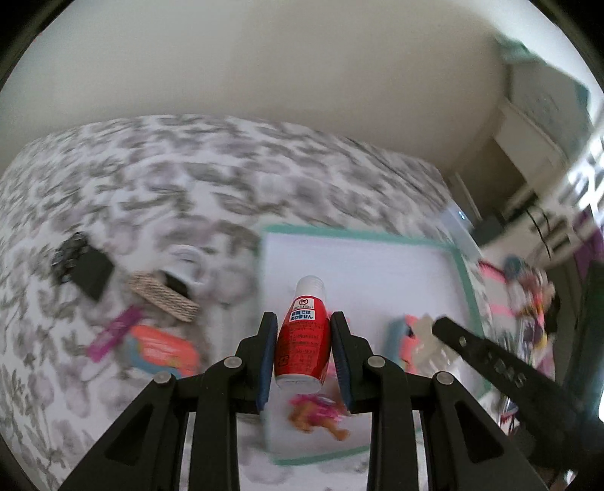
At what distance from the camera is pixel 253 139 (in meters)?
0.350

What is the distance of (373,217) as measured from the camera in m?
0.321

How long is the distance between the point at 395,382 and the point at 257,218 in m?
0.242

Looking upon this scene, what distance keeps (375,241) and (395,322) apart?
0.103m

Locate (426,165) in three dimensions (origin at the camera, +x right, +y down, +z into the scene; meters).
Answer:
(0.297, -0.223, 0.461)

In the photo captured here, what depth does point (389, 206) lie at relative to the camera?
1.114ft

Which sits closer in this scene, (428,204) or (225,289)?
(225,289)

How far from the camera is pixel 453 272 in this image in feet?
1.001

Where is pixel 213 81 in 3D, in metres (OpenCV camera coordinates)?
(-0.173, -0.355, 0.336)

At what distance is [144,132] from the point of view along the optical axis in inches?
12.40

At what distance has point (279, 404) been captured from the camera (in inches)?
7.12

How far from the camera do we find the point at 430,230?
0.346m

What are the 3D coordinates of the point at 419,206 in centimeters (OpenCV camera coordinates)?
(21.1, -9.5, 36.9)

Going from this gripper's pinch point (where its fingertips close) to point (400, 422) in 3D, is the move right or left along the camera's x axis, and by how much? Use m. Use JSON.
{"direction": "right", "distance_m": 0.029}

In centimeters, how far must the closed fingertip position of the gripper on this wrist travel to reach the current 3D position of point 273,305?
10.0

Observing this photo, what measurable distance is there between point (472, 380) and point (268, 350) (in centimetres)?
31.5

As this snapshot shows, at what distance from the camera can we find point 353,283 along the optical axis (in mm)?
259

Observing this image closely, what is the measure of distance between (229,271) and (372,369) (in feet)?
0.629

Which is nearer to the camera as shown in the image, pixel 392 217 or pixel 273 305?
pixel 273 305

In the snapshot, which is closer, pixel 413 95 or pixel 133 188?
pixel 133 188

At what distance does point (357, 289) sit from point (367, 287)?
1.5 centimetres

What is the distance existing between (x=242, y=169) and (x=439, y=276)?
0.320m

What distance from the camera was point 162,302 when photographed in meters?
0.188

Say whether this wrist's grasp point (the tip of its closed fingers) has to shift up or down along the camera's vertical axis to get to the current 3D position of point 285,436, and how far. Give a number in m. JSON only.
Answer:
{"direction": "down", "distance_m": 0.127}

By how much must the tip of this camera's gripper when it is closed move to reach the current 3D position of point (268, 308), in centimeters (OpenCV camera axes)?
(-3.2, 1.4, 9.3)

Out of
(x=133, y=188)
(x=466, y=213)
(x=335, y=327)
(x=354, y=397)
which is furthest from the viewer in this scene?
(x=466, y=213)

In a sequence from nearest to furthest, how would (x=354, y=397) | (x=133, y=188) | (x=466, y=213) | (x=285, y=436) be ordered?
1. (x=354, y=397)
2. (x=285, y=436)
3. (x=133, y=188)
4. (x=466, y=213)
